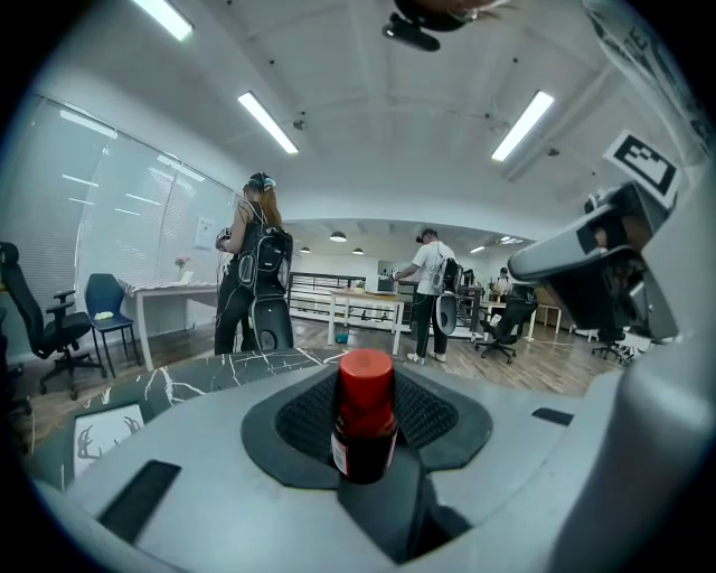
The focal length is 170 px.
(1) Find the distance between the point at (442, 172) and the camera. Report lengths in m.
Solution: 2.85 m
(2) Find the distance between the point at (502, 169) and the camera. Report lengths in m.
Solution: 2.59 m
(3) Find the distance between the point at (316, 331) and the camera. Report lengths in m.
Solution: 2.71 m
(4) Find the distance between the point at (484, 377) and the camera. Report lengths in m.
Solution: 1.52 m
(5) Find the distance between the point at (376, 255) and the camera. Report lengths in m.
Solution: 5.15 m
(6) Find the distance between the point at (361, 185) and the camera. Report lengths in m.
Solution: 3.10 m
